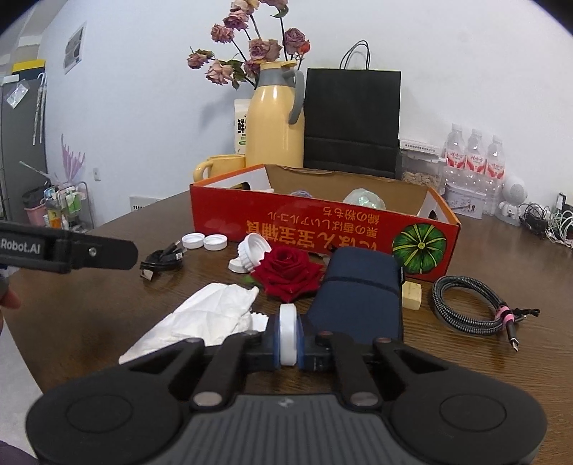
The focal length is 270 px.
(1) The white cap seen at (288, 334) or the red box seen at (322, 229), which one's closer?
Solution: The white cap
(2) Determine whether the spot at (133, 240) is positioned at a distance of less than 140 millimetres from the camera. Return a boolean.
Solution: False
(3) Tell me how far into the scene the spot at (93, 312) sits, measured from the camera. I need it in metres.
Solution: Approximately 0.201 metres
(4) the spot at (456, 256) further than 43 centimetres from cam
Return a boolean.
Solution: False
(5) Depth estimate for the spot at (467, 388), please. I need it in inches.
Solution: Approximately 2.0 inches
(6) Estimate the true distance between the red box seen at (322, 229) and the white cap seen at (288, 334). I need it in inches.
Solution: Approximately 7.6 inches
